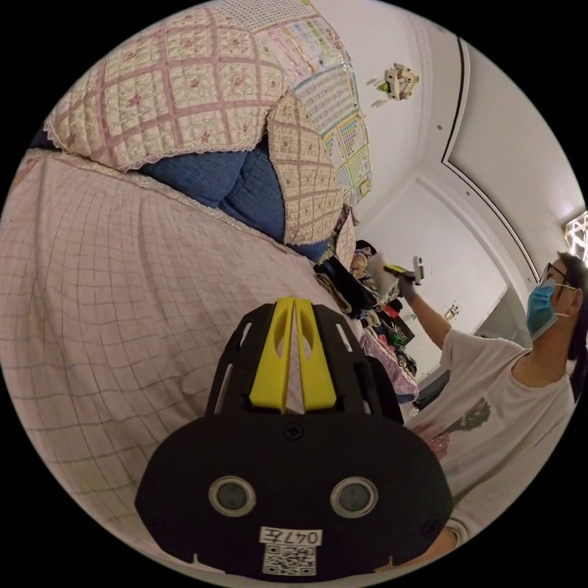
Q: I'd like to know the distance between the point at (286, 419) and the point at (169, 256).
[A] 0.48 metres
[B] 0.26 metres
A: [B]
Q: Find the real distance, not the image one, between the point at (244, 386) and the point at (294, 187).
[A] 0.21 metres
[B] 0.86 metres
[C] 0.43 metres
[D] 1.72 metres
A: [B]
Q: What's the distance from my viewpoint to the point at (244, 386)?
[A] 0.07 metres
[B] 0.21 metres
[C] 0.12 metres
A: [A]
